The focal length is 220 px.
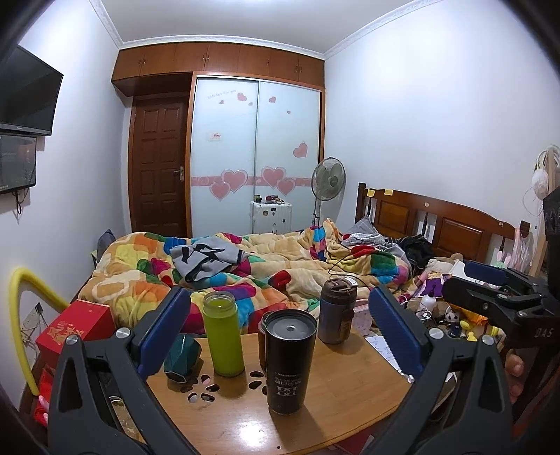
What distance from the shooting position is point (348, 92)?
1.870m

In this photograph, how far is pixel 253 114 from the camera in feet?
7.017

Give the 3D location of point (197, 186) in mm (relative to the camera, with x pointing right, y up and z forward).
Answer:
(-883, 424, 2162)

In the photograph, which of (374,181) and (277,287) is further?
(374,181)

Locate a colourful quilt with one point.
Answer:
(244, 265)

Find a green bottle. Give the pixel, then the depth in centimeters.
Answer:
(223, 333), 32.2 centimeters

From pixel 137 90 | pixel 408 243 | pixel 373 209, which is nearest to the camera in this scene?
pixel 408 243

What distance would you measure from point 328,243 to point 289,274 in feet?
1.265

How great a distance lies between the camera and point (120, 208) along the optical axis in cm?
226.3

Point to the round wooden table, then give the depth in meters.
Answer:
(336,395), 0.304 meters

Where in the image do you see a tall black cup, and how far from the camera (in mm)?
(289,360), 220 mm

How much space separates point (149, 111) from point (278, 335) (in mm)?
3109

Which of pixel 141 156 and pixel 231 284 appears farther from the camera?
pixel 141 156

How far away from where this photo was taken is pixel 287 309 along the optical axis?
27.2 centimetres

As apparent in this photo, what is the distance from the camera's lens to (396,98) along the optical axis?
1305 millimetres

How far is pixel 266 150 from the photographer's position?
2287 mm

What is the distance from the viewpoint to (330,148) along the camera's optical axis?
2328mm

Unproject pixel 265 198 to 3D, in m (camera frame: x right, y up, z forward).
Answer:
(-0.142, 0.264, 2.089)

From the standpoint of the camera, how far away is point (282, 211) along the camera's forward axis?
203.4cm

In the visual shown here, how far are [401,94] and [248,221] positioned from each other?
2012mm

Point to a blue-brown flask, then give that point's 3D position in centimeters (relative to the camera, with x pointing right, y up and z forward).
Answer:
[337,312], at (12.4, -18.8, 43.2)

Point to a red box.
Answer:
[75,330]

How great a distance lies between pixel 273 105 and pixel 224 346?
242.0cm
